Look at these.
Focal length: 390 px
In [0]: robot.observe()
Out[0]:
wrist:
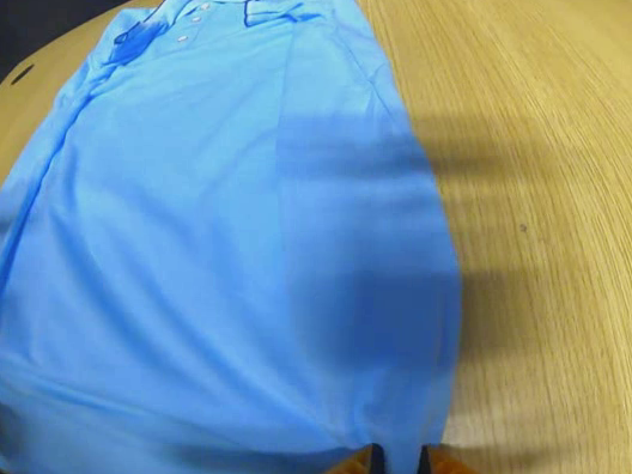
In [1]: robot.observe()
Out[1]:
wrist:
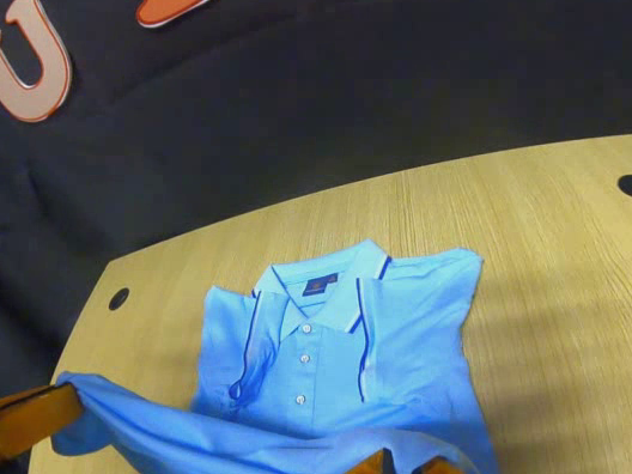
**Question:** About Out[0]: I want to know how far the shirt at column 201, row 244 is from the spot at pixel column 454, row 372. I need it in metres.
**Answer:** Approximately 0.128 m

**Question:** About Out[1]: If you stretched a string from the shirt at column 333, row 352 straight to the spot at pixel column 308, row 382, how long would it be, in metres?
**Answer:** Approximately 0.040 m

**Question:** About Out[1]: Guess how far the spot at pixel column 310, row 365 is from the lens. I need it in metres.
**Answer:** Approximately 0.344 m

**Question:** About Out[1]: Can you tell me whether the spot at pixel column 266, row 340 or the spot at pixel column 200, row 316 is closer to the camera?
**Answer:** The spot at pixel column 266, row 340

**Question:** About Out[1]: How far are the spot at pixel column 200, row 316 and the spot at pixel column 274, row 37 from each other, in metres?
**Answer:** Approximately 0.395 m

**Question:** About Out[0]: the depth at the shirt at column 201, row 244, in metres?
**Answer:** Approximately 0.177 m

